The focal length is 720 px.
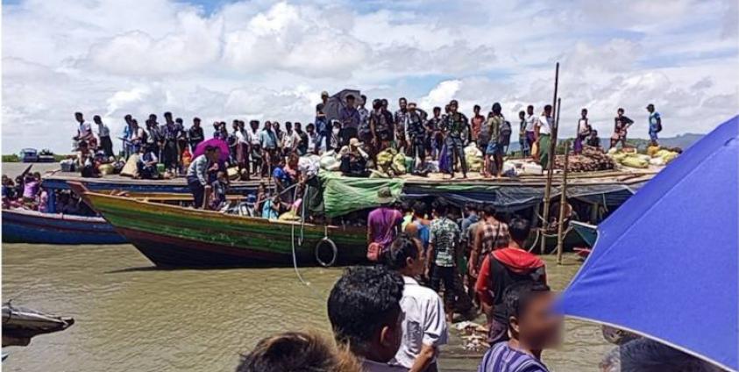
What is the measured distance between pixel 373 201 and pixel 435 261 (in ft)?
17.6

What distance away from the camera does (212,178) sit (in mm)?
14922

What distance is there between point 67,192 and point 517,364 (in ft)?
57.2

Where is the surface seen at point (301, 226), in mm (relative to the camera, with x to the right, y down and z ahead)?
(-1269, 767, 13555)

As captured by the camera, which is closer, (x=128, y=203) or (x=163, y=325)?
(x=163, y=325)

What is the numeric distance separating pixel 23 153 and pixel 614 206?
48003 mm

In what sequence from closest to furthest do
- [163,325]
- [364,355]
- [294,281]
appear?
[364,355]
[163,325]
[294,281]

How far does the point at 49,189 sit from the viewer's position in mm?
17953

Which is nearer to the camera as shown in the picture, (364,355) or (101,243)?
(364,355)

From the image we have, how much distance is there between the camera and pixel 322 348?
1.70m

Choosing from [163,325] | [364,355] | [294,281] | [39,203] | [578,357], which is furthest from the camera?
[39,203]

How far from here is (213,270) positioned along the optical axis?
46.0 ft

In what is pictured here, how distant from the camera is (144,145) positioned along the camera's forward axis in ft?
63.5

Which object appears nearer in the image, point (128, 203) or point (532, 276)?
point (532, 276)

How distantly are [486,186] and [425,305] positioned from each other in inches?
463

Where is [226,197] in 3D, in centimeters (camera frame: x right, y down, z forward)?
(-320, 27, 1616)

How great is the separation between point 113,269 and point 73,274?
2.51 ft

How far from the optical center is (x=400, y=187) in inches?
561

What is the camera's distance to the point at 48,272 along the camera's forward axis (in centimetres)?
1467

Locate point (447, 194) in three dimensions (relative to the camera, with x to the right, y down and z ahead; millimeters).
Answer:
(1596, 170, 14742)

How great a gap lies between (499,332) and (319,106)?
1283cm

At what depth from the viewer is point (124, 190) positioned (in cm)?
1748

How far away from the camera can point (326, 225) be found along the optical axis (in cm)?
1369
